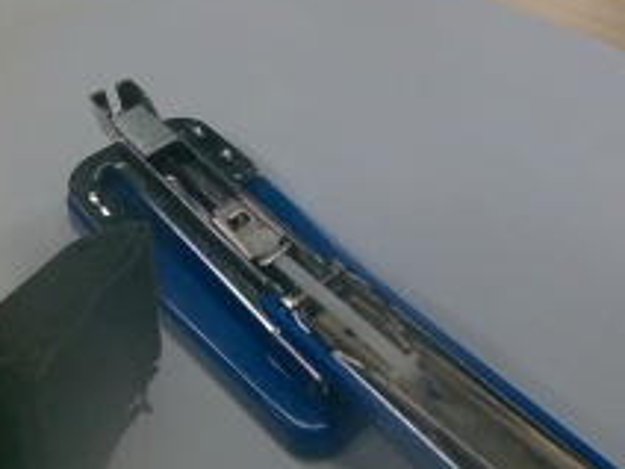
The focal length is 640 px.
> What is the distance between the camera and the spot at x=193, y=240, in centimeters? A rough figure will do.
19
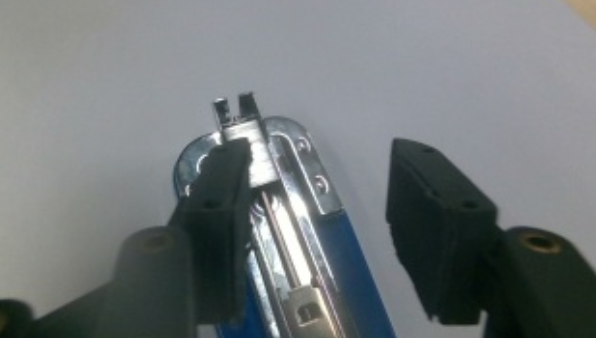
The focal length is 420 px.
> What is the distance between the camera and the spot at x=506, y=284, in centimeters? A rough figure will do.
6
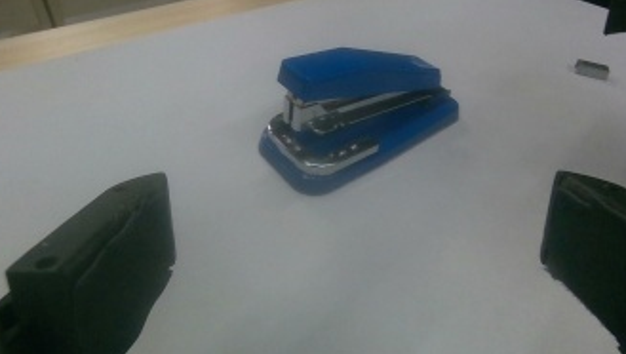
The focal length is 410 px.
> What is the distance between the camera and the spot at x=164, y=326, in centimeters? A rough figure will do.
16
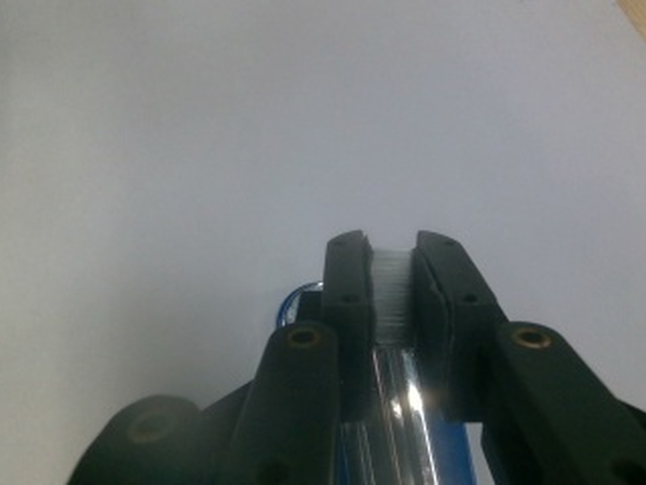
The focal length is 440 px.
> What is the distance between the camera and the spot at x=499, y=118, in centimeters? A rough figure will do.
20
